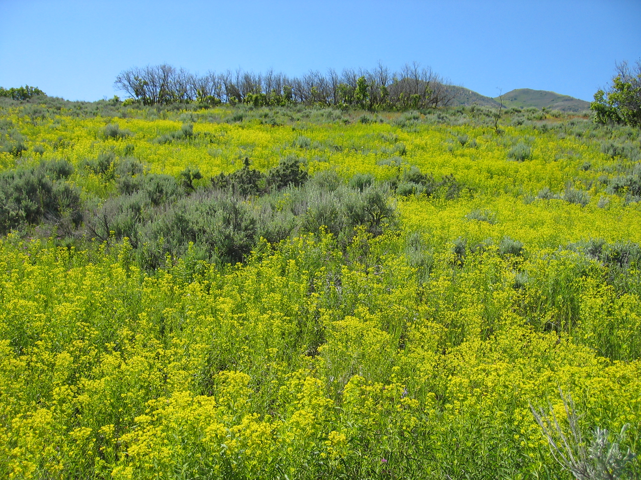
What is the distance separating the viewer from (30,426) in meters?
2.35

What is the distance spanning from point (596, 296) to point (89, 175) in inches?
449

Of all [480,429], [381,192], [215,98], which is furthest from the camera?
[215,98]

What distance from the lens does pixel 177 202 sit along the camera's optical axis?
25.3ft

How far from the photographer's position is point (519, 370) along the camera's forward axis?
2996mm

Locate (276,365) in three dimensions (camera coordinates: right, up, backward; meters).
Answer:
(-0.38, -1.08, -3.18)

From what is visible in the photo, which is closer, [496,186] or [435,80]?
[496,186]

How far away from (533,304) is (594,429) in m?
2.80

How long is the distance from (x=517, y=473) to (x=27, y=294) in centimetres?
508

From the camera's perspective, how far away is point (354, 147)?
1437 cm

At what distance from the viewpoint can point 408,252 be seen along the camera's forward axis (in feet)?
19.9

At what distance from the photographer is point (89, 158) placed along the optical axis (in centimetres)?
1113

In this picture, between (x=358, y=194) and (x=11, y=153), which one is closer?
(x=358, y=194)

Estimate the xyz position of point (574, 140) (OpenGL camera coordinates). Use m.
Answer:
(11.87, 4.67, -17.36)

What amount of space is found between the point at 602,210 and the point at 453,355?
8124 mm

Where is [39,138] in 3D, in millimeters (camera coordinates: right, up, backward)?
(-10349, 3737, -13672)

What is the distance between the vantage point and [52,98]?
30844mm

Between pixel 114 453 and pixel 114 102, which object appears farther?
pixel 114 102

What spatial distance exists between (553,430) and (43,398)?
3.54 metres

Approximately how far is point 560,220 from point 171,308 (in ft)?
25.7

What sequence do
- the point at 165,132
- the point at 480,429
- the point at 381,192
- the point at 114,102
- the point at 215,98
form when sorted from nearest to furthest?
1. the point at 480,429
2. the point at 381,192
3. the point at 165,132
4. the point at 114,102
5. the point at 215,98

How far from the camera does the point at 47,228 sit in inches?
280

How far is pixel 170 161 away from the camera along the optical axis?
39.0 ft
